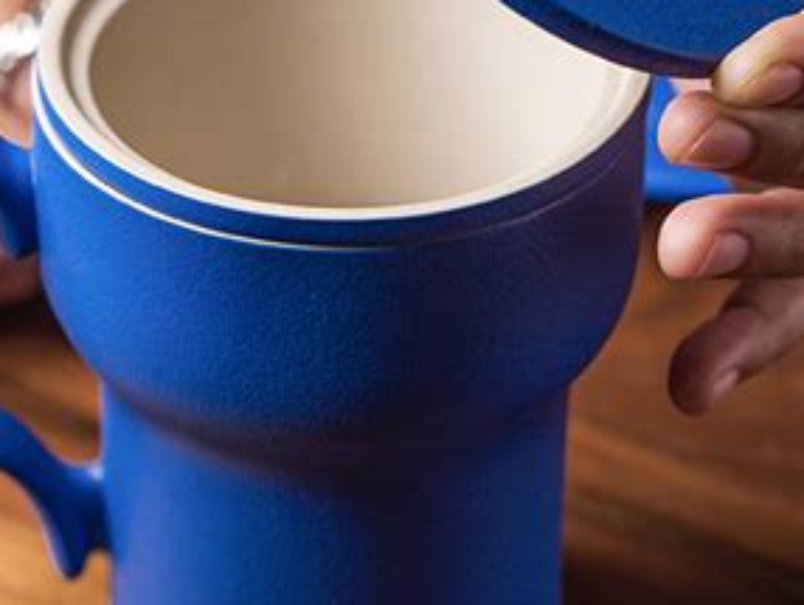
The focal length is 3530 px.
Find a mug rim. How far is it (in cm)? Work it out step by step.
Location: (282, 215)
Edge pixels: (46, 18), (608, 158)
Span in the image = sqrt((608 - 46)^2 + (158 - 18)^2) = 579 px
Actual span: about 8.1 cm
Depth = focal length * actual span / span in the image = 3530 * 8.1 / 579 = 49.4 cm
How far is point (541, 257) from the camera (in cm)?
48.6
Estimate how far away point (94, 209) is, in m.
0.488
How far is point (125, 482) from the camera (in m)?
0.532
